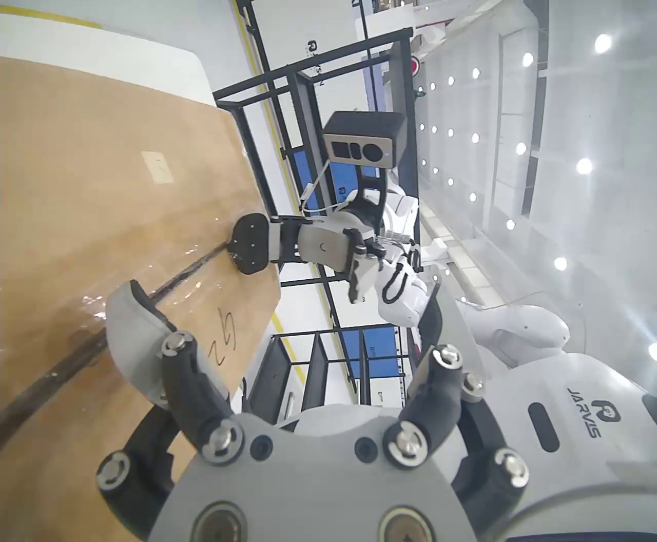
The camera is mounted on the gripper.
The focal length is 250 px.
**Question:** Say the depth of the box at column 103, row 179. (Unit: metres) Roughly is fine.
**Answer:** 0.1 metres

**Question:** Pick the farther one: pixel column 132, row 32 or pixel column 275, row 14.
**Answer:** pixel column 275, row 14

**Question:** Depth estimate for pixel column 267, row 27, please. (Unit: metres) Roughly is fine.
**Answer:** 2.2 metres

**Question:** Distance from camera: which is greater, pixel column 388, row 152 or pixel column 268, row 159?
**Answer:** pixel column 268, row 159

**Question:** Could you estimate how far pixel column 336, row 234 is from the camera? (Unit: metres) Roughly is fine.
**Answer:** 0.2 metres

